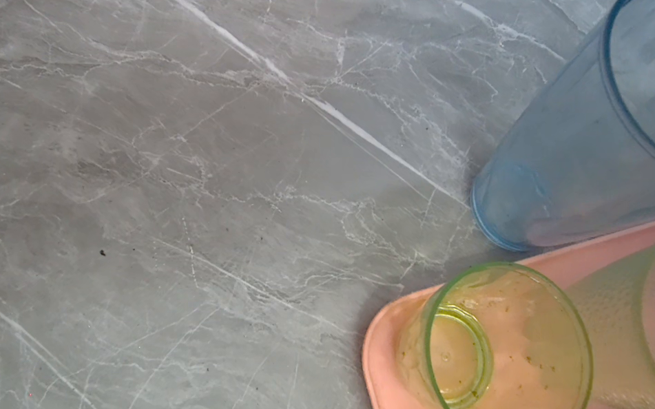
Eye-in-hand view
Is the separation between the point at (162, 297) and the camera under 350 millimetres? (yes/no)
Yes.

Determine the distance from the point at (271, 320) to the point at (273, 226). Give it in millimeters. Answer in a sentence.
Between the point at (271, 320) and the point at (273, 226), the distance is 53 millimetres.

is the point at (30, 211) closer than 400 millimetres to the camera
(yes/no)
Yes.

How far away does the point at (65, 372) sit from the point where this was shot in millimeters? Answer in a sentence.
The distance between the lens and the point at (65, 372) is 240 millimetres.

How much distance separates the camera from the point at (155, 180) in millimeters? Answer in a sentence.
The z-distance from the camera to the point at (155, 180) is 279 millimetres.

Distance, the point at (162, 297) to the point at (155, 180) in millimeters? Answer in a sentence.
A straight line from the point at (162, 297) to the point at (155, 180) would be 67 millimetres long.

Depth to the point at (273, 226), please. Give it in millimeters. Answer in a sentence.
The point at (273, 226) appears at a camera distance of 280 millimetres.

